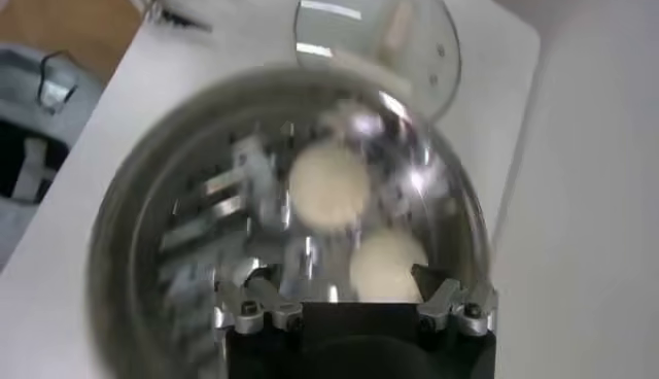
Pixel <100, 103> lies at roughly 38.3 centimeters from the camera.
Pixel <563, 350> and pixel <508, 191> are 25.1 centimeters apart.
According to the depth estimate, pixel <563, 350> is 44.6 centimeters from the camera.
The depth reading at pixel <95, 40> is 128.7 centimeters.
